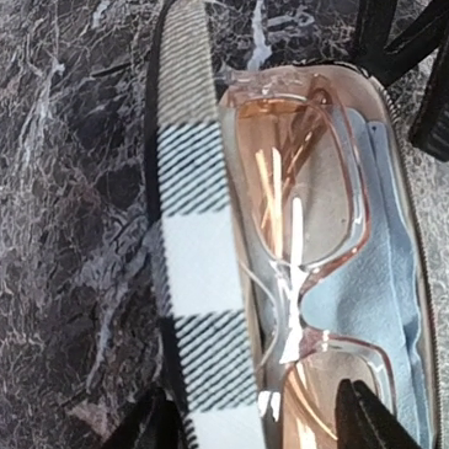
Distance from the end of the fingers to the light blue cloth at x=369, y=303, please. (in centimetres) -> 4.3cm
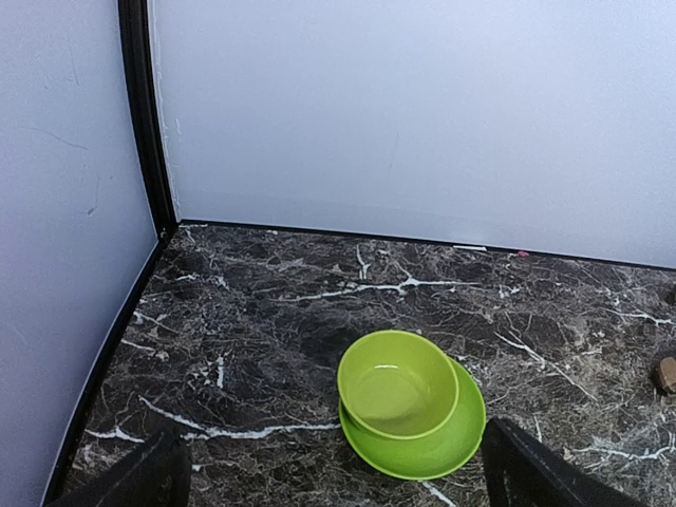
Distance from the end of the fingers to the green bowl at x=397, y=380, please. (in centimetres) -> 27.5cm
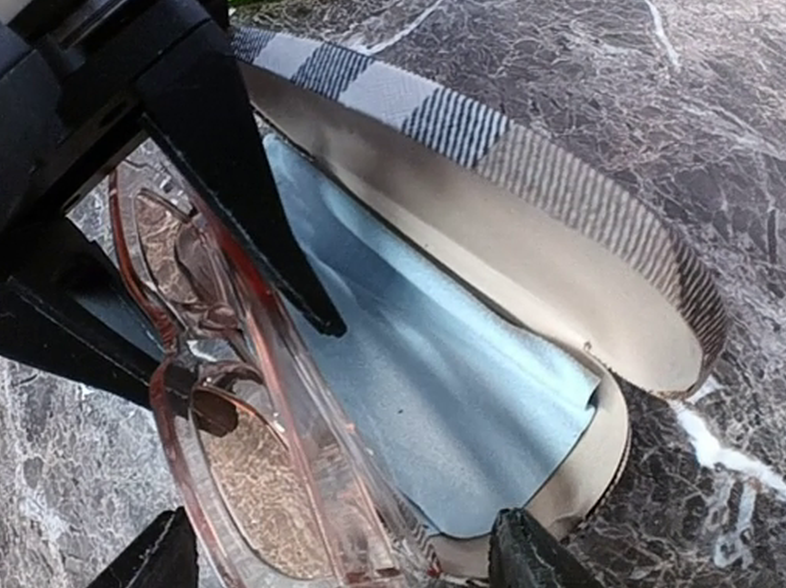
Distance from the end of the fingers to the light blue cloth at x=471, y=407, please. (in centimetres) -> 4.8cm
